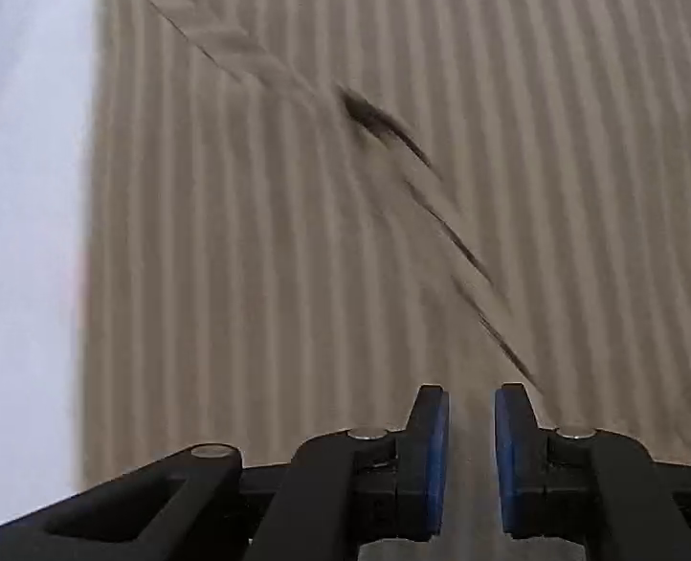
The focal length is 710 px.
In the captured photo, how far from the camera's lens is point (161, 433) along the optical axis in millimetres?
223

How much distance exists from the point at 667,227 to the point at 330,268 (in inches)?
4.41

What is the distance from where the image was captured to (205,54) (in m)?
0.24

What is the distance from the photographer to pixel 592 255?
0.22m

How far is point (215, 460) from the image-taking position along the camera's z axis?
0.316 feet

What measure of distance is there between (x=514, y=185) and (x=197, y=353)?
0.384ft

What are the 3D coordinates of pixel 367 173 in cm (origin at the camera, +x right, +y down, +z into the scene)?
(0.6, -3.3, 21.9)

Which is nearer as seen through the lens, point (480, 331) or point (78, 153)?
point (480, 331)

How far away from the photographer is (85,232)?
262 mm

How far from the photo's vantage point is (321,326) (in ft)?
0.71

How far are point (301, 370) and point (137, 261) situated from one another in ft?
0.22

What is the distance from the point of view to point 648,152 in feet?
0.74

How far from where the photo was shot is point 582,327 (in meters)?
0.22

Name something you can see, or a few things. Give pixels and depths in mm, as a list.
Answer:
- brown ribbed sweater (475, 22): 248 mm

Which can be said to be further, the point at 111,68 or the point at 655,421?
the point at 111,68

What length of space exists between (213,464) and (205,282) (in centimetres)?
13.8

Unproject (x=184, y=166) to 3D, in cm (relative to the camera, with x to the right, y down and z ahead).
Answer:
(-5.5, -3.7, 23.4)

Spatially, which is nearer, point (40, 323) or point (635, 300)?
point (635, 300)
